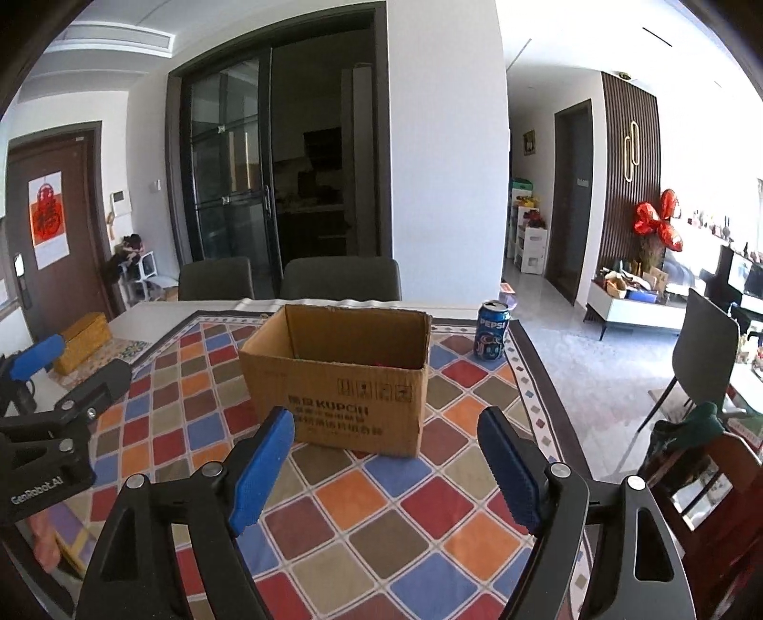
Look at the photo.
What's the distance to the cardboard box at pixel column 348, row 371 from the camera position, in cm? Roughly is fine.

I'd say 31 cm.

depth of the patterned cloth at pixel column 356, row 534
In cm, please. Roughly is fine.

That's 27 cm.

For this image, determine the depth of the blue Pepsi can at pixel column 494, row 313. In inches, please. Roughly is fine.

Depth: 20 in.

